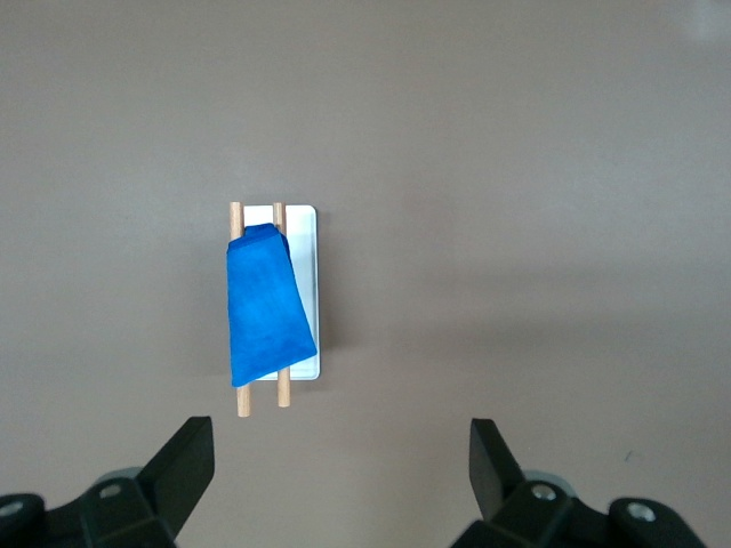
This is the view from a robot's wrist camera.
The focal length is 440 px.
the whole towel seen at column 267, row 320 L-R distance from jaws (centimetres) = 10.1 to the left
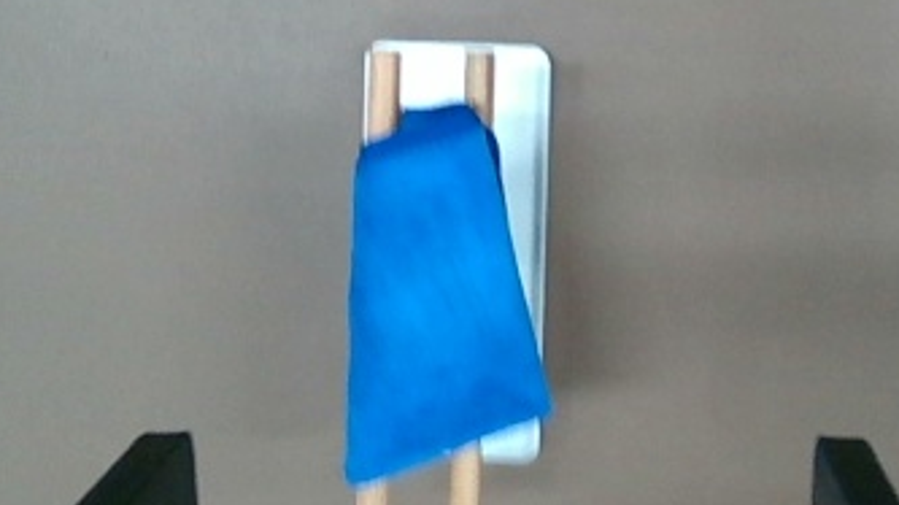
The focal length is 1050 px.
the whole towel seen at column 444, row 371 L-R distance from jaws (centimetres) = 4.8 to the left
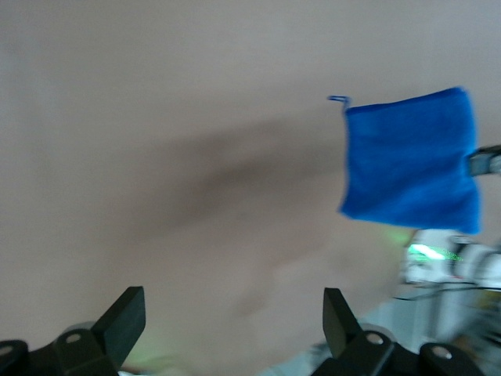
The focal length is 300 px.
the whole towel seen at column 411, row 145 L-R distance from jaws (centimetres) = 23.1 to the right
